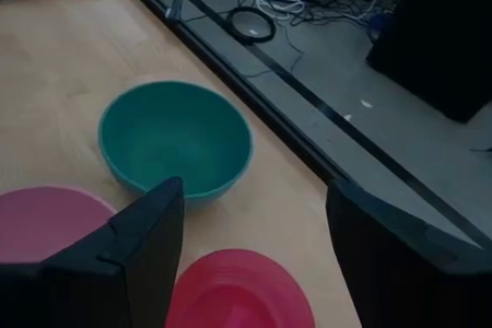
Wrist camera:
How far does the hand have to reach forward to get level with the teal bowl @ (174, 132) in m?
0.299 m
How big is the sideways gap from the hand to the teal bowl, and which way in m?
Left 0.062 m
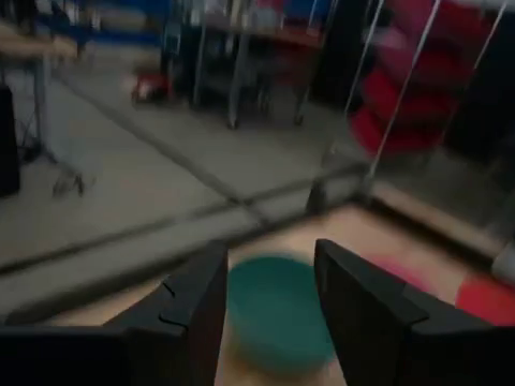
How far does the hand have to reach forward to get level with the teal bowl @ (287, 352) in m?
0.153 m
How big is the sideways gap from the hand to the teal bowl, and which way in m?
Right 0.030 m
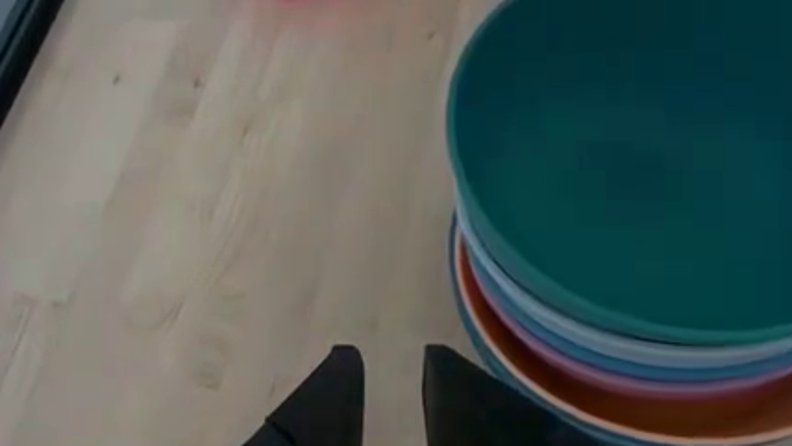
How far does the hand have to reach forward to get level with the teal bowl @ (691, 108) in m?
0.150 m
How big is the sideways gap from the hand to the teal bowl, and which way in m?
Right 0.129 m
